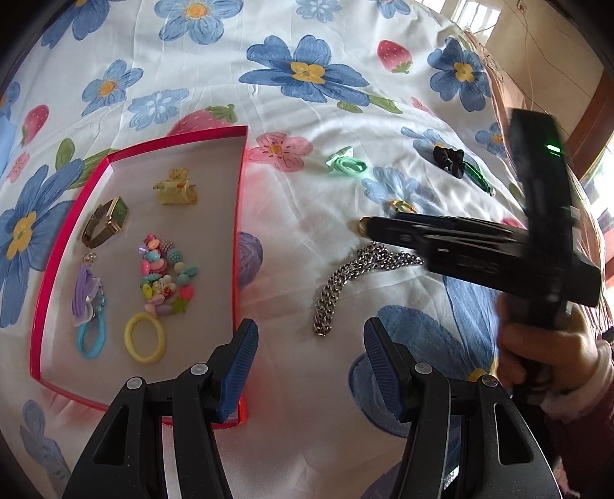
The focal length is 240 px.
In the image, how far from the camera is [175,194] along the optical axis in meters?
0.187

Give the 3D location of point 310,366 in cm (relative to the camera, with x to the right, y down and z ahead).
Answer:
(-0.1, 6.6, 14.1)

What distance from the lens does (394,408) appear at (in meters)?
0.067

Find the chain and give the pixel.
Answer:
(335, 283)

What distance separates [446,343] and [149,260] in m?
0.241

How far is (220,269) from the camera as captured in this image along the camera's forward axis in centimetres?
17.1

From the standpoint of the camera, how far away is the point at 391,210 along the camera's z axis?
0.239 m

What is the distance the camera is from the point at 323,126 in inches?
11.52

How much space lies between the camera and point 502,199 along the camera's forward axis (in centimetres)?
32.4

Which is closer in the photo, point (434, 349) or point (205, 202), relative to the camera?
point (434, 349)

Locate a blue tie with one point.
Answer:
(80, 339)

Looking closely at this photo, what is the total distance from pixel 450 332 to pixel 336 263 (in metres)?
0.113

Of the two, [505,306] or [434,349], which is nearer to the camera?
[505,306]

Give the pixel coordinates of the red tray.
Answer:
(240, 214)

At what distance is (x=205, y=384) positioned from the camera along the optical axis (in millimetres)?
68

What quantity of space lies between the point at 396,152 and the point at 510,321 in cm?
26.9

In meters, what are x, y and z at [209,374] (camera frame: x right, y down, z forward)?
(-0.036, 0.039, 0.071)

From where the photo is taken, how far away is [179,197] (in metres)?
0.190

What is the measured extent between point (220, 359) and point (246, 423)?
68 mm

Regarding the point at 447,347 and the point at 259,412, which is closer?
the point at 259,412

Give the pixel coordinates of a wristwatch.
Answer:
[106, 222]

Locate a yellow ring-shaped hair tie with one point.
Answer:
(145, 337)
